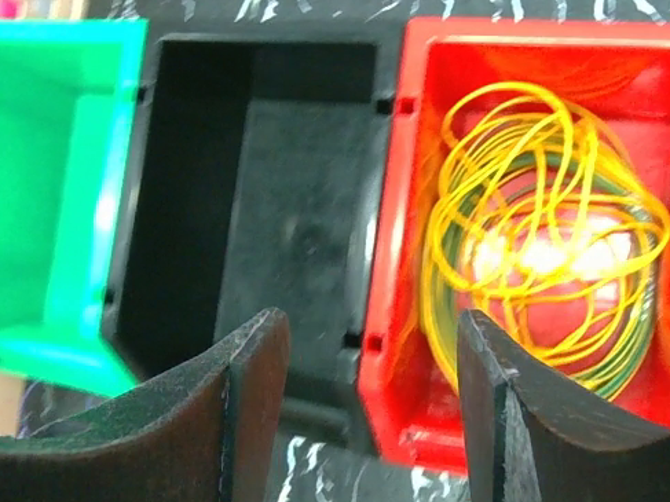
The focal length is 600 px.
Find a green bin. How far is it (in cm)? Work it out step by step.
Pixel: (15, 209)
Edges: (17, 373), (28, 22)
Span in pixels = √((28 − 17)² + (373 − 22)²) = 351 px
Actual span ≈ 18.1 cm
Depth = focal length × actual span ÷ span in pixels = 600 × 18.1 ÷ 351 = 30.9 cm
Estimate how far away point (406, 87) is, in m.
0.22
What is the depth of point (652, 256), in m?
0.23
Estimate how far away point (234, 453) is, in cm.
9.7
